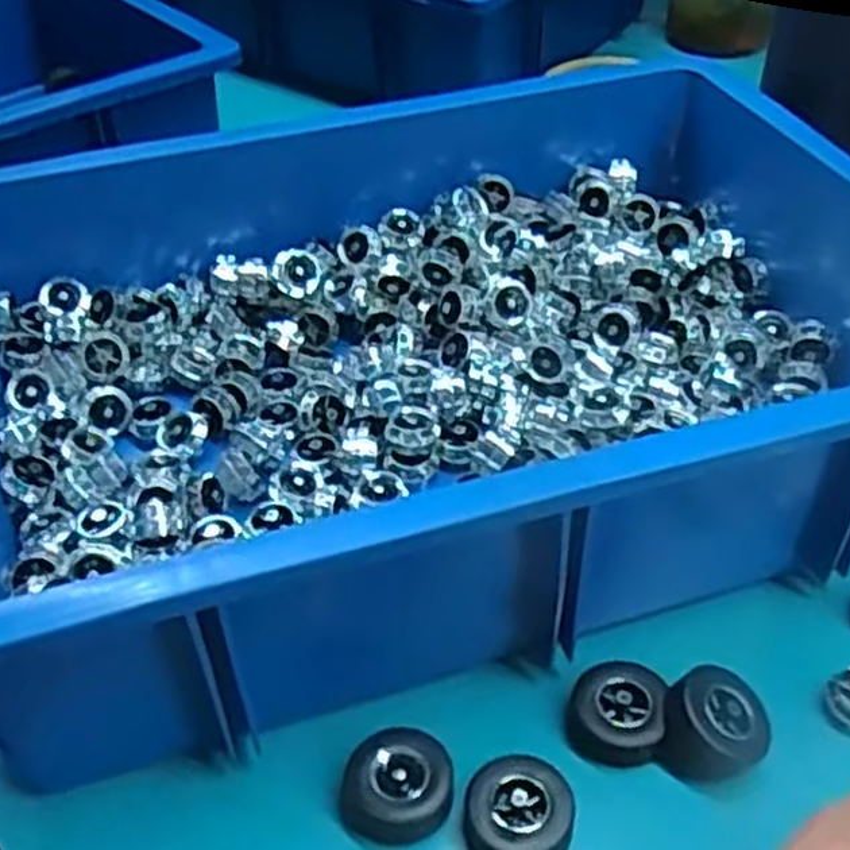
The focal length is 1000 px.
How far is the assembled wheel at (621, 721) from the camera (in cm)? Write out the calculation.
Opposite edges: (615, 660), (615, 767)
Real size ≈ 4.0 cm
Size in the image = 767 - 660 = 107 px
Depth = focal length * real size / size in the image = 1000 * 4.0 / 107 = 37.4 cm
